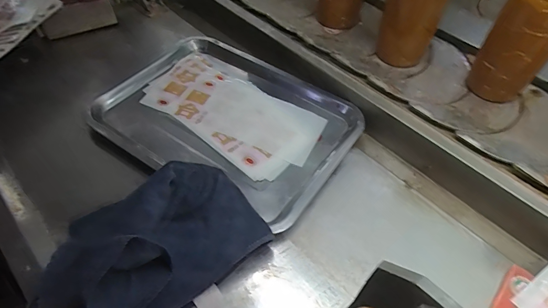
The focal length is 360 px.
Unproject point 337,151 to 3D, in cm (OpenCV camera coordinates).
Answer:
(8.8, -0.4, 50.1)

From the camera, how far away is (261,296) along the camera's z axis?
37.9cm

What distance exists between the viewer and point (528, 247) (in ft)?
1.51

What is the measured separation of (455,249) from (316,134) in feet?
0.76

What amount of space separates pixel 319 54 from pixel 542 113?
0.34m

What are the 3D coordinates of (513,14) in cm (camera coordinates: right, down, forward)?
(30.7, -17.9, 46.0)

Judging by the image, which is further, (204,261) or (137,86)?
(137,86)

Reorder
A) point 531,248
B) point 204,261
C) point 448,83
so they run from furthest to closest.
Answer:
point 448,83 > point 531,248 > point 204,261

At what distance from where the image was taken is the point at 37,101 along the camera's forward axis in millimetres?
601

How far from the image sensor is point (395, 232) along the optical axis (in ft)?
1.41

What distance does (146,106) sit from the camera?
0.56 meters

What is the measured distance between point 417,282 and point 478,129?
33.3cm

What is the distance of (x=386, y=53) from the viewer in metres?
0.59

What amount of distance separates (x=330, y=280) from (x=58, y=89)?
564mm

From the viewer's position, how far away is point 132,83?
567 mm

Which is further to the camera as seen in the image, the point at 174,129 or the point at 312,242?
the point at 174,129

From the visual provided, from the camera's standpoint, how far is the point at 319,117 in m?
0.55

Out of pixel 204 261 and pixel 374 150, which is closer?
pixel 204 261

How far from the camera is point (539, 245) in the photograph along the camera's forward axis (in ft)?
1.48

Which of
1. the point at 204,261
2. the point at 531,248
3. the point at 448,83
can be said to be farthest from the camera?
the point at 448,83

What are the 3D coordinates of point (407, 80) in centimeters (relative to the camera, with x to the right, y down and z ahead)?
(21.2, -11.7, 57.1)

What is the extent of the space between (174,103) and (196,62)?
112 mm

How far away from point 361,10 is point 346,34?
0.208ft
